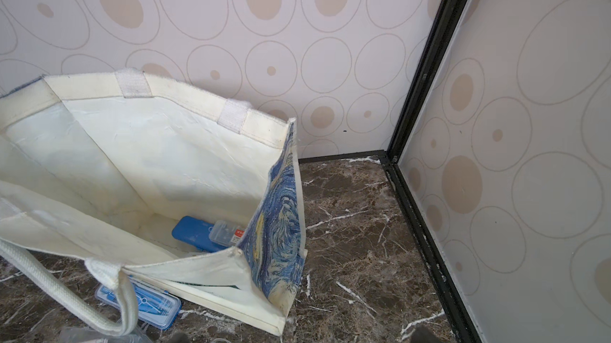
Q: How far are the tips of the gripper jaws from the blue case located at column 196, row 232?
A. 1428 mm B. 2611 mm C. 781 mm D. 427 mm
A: D
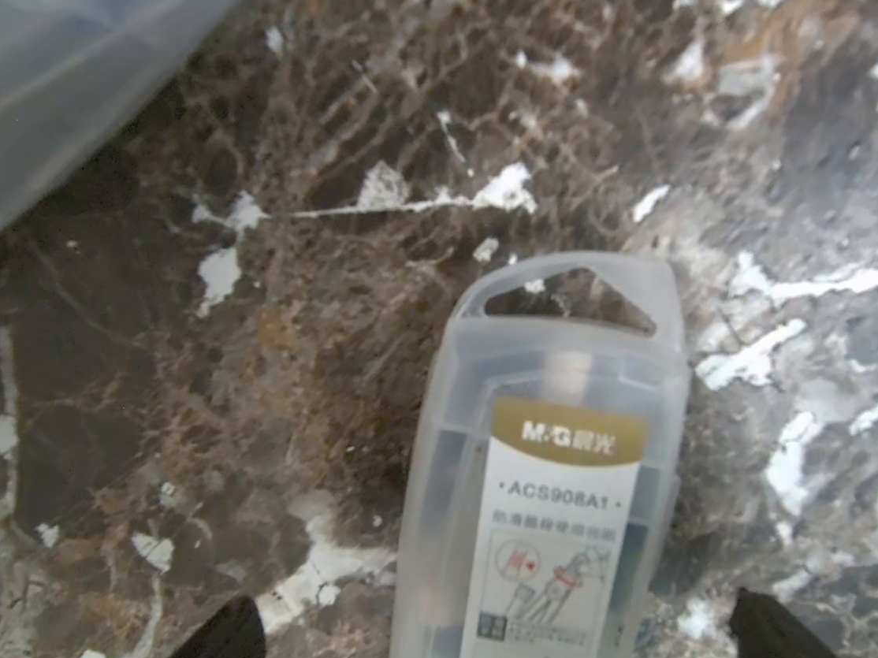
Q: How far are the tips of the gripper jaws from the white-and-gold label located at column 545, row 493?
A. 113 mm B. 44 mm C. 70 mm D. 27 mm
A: D
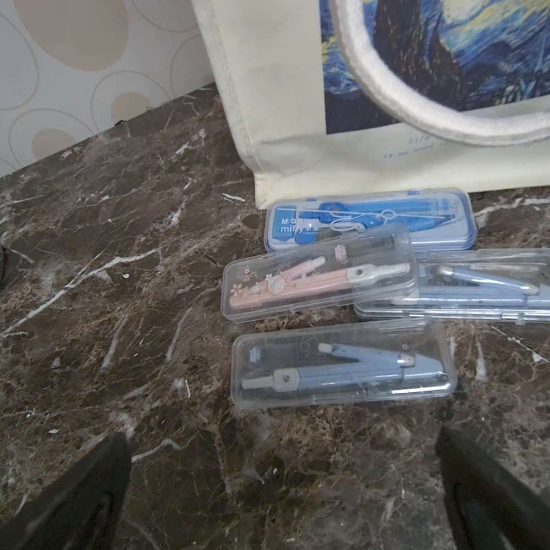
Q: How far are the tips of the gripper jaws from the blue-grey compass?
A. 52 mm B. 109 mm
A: B
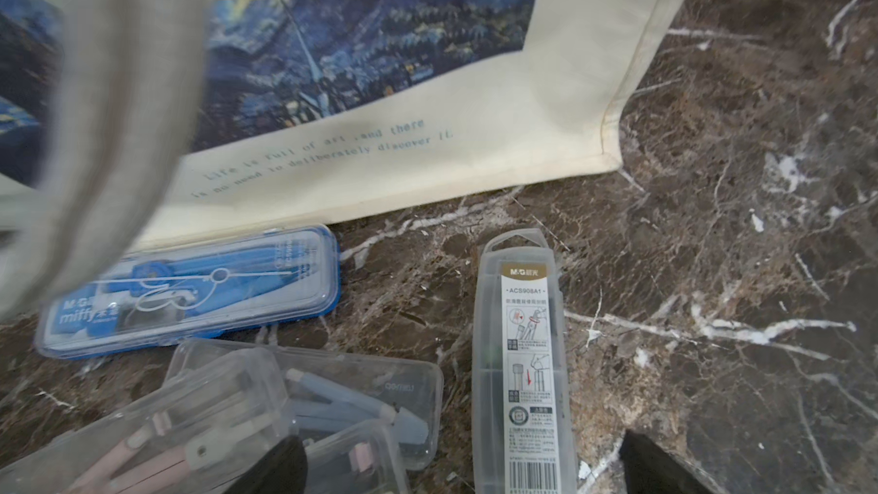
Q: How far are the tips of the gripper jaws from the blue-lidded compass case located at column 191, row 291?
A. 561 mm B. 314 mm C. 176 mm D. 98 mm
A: C
